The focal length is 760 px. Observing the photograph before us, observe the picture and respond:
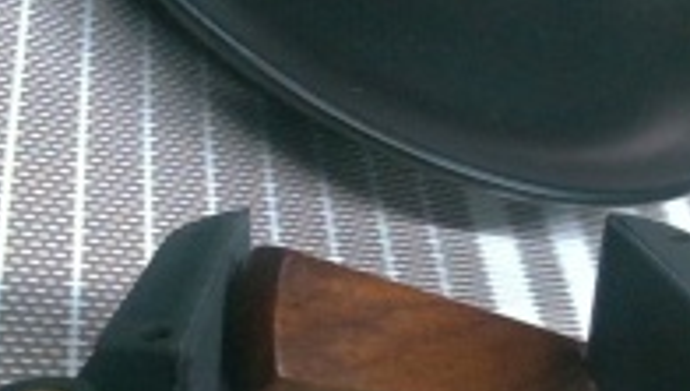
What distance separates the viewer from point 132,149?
6.14 inches

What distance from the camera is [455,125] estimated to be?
17.3 cm

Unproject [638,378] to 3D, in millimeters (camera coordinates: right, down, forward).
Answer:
(37, 23, 94)

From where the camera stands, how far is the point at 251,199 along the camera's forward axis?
0.526 ft

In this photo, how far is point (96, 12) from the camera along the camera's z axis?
0.573 feet

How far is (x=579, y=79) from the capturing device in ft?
0.717

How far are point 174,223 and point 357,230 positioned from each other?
0.040 meters

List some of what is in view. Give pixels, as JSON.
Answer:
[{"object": "brown wooden handle", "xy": [403, 346]}]

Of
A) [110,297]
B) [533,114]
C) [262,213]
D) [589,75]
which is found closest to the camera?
[110,297]

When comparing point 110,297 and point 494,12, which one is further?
point 494,12

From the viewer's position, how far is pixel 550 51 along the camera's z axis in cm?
22.3

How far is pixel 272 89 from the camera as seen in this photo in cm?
14.7

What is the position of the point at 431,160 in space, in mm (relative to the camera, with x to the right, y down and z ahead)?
(17, -7, 148)

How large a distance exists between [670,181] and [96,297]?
5.09 inches

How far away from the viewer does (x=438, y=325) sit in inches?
4.10

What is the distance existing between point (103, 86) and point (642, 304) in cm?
11.8

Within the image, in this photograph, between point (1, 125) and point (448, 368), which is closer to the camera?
point (448, 368)

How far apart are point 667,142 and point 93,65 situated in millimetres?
140
